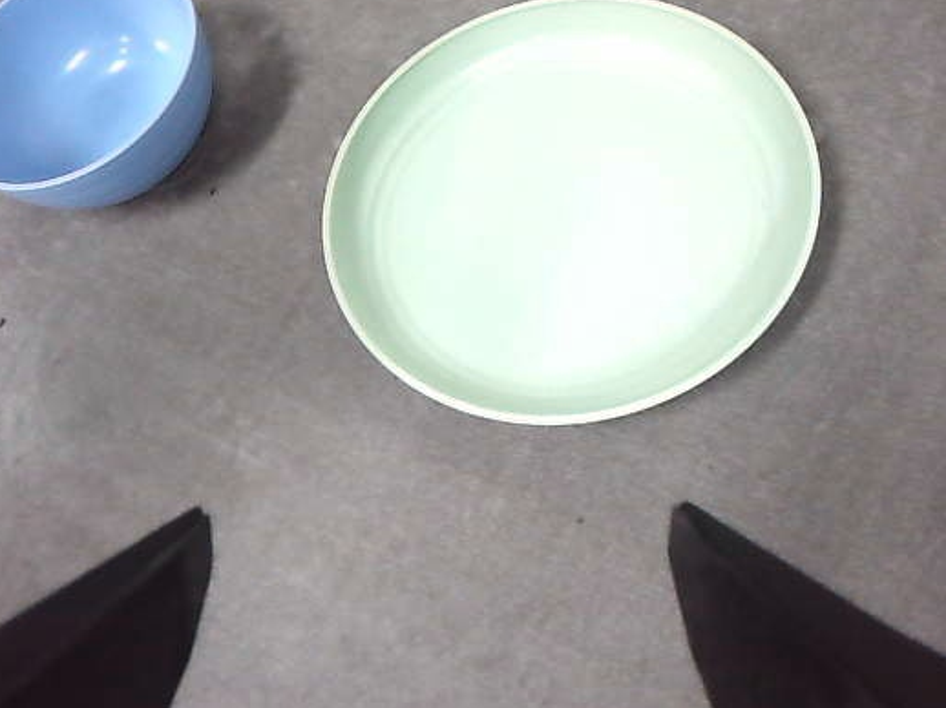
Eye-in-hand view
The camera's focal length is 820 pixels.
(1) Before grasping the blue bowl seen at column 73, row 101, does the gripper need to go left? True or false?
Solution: true
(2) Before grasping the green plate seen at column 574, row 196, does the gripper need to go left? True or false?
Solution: false
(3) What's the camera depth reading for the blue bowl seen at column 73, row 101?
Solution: 17.1 inches
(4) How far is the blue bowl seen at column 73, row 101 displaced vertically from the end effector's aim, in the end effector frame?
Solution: up: 1.2 inches
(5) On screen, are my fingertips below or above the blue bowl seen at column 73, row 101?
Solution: below
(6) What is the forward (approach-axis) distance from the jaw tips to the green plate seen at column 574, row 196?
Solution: 9.8 inches
